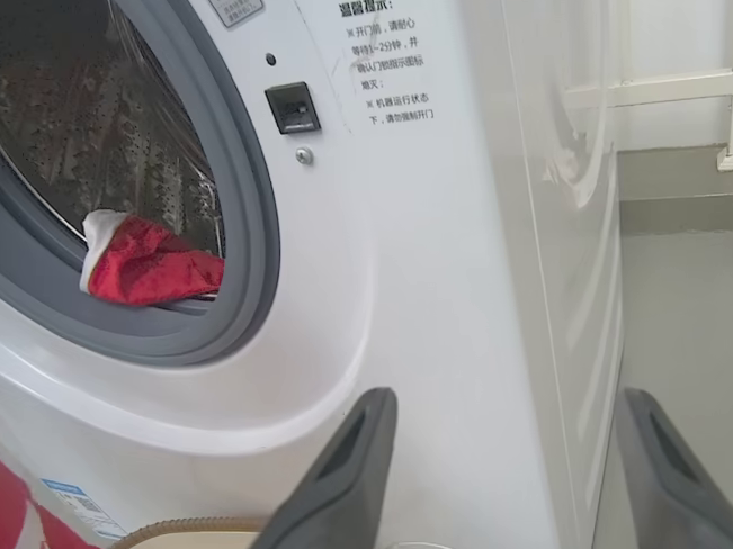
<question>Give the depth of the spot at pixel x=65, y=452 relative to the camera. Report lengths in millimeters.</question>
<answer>The camera is 567 millimeters from the spot at pixel x=65, y=452.</answer>
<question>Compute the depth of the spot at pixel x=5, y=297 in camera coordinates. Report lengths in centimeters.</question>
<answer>Roughly 47.5 centimeters from the viewpoint.</answer>
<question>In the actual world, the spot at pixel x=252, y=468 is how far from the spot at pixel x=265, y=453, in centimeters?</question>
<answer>About 3.0 centimeters.</answer>
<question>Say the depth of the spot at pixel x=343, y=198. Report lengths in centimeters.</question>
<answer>Its depth is about 28.2 centimeters.</answer>
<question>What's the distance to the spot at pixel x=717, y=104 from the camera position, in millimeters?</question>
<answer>I'd say 794 millimeters.</answer>
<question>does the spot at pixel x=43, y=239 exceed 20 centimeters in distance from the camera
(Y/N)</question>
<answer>Y</answer>
